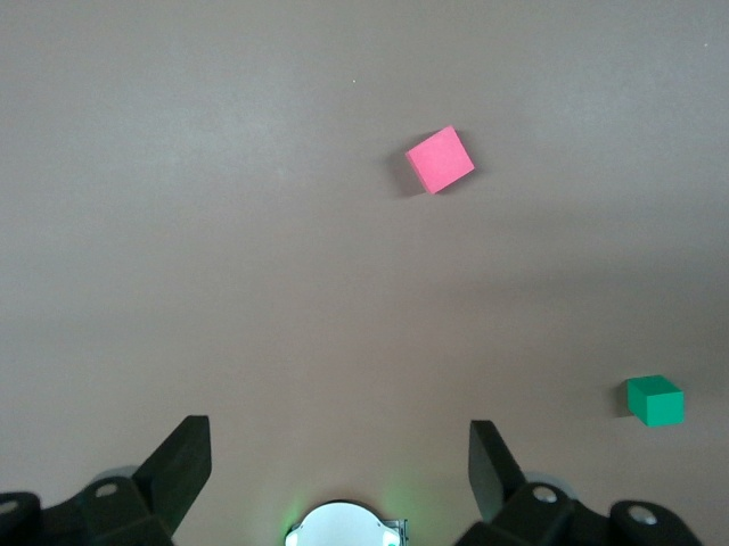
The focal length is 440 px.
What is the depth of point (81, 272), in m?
0.635
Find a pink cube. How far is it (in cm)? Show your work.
Position in the image: (439, 159)
Opposite edges: (417, 174), (462, 147)
Apparent size = sqrt((462 - 417)^2 + (174 - 147)^2) = 52 px
Physical size ≈ 6.1 cm
Distance = focal length * physical size / apparent size = 440 * 6.1 / 52 = 51.6 cm
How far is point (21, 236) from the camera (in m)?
0.624
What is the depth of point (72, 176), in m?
0.602
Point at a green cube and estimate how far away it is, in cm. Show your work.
Position in the image: (654, 397)
Opposite edges: (654, 375), (657, 425)
Apparent size = sqrt((657 - 654)^2 + (425 - 375)^2) = 50 px
Physical size ≈ 7.0 cm
Distance = focal length * physical size / apparent size = 440 * 7.0 / 50 = 61.6 cm
